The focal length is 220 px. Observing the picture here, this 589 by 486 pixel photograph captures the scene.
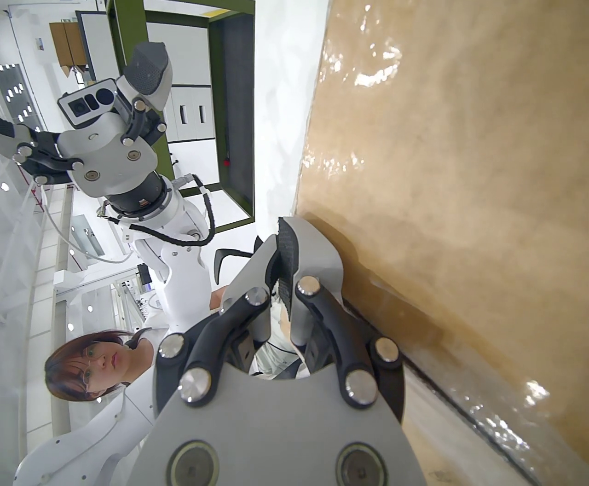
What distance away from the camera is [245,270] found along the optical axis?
0.330 feet

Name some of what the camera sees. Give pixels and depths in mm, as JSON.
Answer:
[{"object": "box", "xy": [461, 183], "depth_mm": 48}]

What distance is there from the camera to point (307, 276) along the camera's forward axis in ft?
0.288

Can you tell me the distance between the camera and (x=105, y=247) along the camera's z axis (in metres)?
5.490

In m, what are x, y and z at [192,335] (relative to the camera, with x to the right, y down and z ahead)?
(-0.032, 0.035, 0.075)

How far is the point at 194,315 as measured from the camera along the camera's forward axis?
0.367m

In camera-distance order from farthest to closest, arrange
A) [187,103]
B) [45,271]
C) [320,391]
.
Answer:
1. [45,271]
2. [187,103]
3. [320,391]

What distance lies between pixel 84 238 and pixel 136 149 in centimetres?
710.2

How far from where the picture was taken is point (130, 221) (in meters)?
0.230

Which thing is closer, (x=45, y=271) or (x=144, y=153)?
(x=144, y=153)

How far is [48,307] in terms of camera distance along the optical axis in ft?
12.677

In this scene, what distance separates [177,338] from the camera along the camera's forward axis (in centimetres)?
7.1

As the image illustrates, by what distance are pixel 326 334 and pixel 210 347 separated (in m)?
0.037

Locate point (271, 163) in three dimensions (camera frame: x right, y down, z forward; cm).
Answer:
(-2.7, -12.9, 40.2)

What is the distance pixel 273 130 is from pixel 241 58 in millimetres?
460

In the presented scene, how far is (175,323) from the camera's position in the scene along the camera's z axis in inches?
14.30

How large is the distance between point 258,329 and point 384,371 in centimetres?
4.5

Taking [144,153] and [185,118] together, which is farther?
[185,118]
